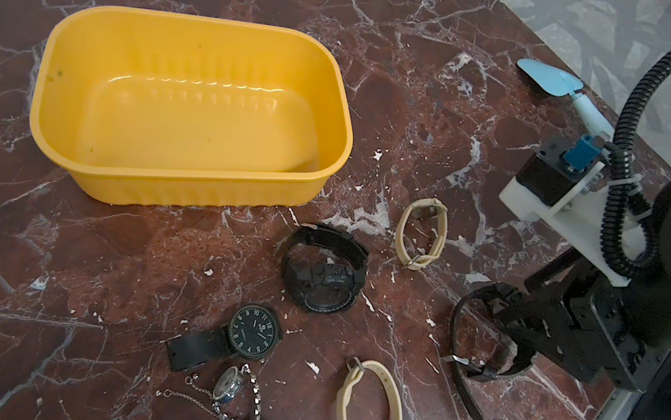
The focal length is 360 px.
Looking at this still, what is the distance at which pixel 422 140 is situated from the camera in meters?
0.444

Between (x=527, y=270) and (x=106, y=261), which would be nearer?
(x=106, y=261)

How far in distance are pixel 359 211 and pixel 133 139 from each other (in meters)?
0.225

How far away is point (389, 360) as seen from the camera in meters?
0.308

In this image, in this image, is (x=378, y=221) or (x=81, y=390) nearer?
(x=81, y=390)

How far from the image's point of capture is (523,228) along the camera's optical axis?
0.424m

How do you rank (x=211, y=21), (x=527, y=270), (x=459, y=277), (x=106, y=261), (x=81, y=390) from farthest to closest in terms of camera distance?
1. (x=527, y=270)
2. (x=459, y=277)
3. (x=211, y=21)
4. (x=106, y=261)
5. (x=81, y=390)

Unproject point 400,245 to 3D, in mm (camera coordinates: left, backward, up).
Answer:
(-61, -347, -32)

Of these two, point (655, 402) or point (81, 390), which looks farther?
point (655, 402)

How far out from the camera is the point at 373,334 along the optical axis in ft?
1.032

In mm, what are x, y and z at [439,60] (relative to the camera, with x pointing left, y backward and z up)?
(-140, -527, 190)

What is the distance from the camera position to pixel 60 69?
28.2 centimetres

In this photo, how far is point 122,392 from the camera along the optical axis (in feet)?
0.780

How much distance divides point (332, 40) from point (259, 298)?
334 mm

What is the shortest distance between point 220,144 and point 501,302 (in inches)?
11.97

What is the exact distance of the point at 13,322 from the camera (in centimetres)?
23.6

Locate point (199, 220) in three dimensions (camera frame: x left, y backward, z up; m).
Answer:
(0.122, -0.315, -0.010)

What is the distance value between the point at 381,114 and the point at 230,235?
0.764 ft

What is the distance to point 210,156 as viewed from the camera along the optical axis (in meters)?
0.344

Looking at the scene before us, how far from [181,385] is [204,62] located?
0.284 metres

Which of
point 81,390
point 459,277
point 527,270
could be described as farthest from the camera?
point 527,270

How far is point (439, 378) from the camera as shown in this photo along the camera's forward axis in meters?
0.314

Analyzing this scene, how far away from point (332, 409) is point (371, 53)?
405mm
